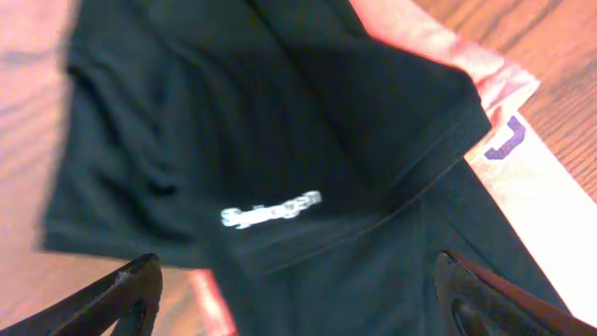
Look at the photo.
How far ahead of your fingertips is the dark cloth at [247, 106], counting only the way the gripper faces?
about 120 mm
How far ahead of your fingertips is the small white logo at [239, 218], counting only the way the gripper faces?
about 76 mm
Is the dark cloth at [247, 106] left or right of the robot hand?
left
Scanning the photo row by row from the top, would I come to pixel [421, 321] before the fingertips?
no
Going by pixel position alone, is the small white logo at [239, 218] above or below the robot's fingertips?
above
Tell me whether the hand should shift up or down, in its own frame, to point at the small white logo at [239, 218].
down
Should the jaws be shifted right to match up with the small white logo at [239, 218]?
no
